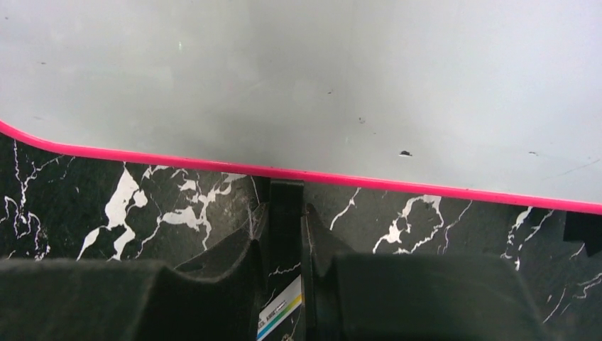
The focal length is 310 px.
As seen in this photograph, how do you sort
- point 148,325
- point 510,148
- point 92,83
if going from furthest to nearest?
point 510,148 → point 92,83 → point 148,325

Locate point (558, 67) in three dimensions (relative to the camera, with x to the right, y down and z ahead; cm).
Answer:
(13.3, -5.5, 15.7)

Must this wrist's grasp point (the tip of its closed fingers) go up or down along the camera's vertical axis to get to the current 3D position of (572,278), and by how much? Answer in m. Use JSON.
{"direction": "down", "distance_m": 0.041}

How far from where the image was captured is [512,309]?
0.03 m

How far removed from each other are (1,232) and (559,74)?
0.29 meters

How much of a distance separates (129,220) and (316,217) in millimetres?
100

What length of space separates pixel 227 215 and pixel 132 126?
0.06 metres

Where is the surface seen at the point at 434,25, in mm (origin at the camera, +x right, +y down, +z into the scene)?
(66, -73, 151)

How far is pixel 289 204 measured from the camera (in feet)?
0.50

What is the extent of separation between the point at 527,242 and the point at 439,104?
9.1cm

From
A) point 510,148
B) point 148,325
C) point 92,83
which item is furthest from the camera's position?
point 510,148

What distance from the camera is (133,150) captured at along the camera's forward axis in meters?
0.15

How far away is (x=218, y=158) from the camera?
0.15 m

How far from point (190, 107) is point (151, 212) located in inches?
2.23

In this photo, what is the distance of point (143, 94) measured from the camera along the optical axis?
14.5 cm

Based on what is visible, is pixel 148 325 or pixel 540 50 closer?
pixel 148 325

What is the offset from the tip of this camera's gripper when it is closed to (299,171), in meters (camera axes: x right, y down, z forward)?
(0.007, -0.019, 0.006)

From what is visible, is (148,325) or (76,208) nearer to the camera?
(148,325)

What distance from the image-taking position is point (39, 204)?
0.498 feet

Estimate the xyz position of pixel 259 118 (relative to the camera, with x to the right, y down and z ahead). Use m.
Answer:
(-0.021, -0.027, 0.152)

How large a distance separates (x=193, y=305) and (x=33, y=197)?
0.16 meters

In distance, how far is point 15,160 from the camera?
14.9 centimetres

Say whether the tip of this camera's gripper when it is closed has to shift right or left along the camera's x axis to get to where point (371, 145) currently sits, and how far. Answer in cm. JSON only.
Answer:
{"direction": "right", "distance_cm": 4.4}

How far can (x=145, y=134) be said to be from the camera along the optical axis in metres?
0.15

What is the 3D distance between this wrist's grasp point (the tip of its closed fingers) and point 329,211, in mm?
25

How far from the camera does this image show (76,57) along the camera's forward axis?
0.460 feet

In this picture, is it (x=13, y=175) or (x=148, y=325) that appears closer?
(x=148, y=325)
